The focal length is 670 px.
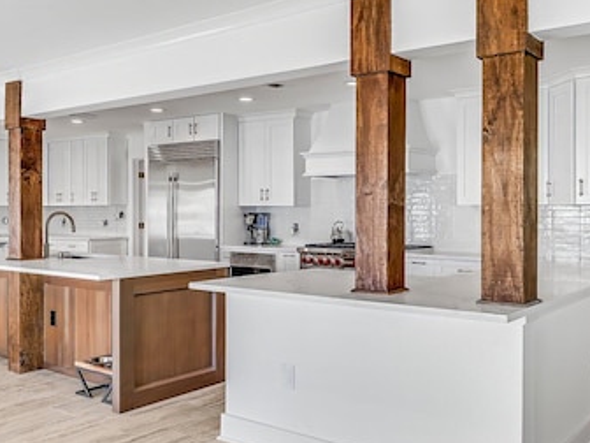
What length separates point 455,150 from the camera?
622 centimetres

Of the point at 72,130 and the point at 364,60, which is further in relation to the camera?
the point at 72,130

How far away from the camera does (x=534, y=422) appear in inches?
107

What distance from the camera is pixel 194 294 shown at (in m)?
4.57

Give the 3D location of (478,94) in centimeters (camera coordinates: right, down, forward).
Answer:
(158, -110, 565)

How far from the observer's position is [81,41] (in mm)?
4355

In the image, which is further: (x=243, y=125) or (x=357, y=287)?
(x=243, y=125)

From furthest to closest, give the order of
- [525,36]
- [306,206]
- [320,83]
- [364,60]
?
[306,206]
[320,83]
[364,60]
[525,36]

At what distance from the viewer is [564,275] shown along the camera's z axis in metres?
3.80

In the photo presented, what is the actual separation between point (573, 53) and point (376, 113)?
6.84ft

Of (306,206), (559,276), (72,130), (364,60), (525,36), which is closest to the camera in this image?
(525,36)

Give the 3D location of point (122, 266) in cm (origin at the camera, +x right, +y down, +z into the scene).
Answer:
(-120, 31, 473)

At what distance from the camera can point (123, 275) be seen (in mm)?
4165

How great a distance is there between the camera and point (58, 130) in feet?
29.5

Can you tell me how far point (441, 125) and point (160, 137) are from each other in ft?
10.7

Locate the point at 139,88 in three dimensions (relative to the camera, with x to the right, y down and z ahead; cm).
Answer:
(-101, -87, 439)

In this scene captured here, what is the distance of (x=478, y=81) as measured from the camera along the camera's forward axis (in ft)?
17.6

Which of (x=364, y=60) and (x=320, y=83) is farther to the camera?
(x=320, y=83)

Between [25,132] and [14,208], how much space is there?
61cm

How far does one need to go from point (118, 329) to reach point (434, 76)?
9.83ft

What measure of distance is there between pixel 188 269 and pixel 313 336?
1.47m

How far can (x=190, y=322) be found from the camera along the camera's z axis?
4.57 metres

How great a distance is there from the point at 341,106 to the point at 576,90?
219 centimetres
